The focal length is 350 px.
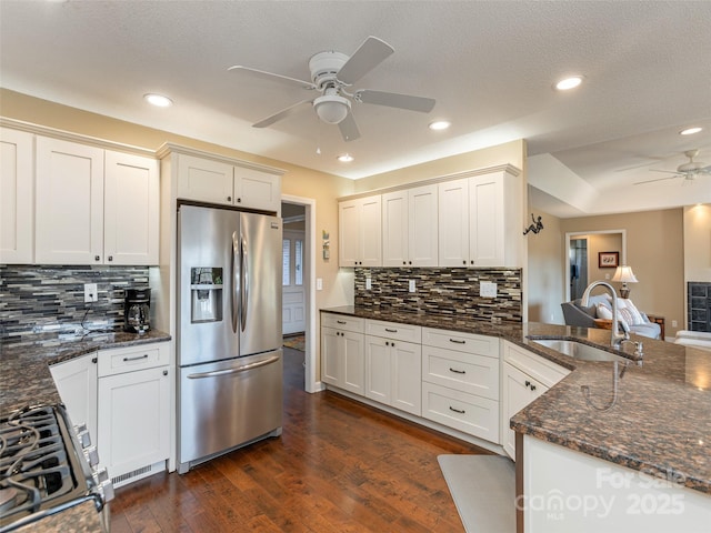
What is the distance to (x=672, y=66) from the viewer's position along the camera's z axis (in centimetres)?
203

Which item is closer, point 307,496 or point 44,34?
point 44,34

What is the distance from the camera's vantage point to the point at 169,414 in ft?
8.20

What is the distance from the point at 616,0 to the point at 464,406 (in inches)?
105

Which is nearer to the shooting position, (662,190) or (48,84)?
(48,84)

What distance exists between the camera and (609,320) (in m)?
4.53

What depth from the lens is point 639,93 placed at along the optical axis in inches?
92.9

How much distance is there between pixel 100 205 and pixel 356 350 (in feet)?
8.41

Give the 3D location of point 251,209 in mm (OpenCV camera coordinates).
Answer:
(-880, -485, 3004)

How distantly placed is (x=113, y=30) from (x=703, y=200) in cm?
862

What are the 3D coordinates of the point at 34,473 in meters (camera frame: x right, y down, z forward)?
(-0.74, 0.48, 0.82)

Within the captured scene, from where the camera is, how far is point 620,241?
8.04m

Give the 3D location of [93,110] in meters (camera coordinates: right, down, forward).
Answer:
(-1.95, -1.16, 2.64)

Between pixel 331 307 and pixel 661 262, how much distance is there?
6.85 metres

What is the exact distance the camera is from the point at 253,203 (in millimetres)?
2992

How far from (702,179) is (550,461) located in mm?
7556

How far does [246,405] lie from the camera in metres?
2.79

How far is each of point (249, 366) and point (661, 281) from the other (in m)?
7.99

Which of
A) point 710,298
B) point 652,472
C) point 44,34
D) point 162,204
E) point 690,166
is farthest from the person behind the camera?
point 710,298

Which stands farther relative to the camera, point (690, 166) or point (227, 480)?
point (690, 166)

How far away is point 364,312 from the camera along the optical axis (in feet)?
12.6

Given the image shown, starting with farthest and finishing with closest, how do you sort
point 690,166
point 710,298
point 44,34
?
point 710,298
point 690,166
point 44,34

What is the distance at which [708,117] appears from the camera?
279 centimetres
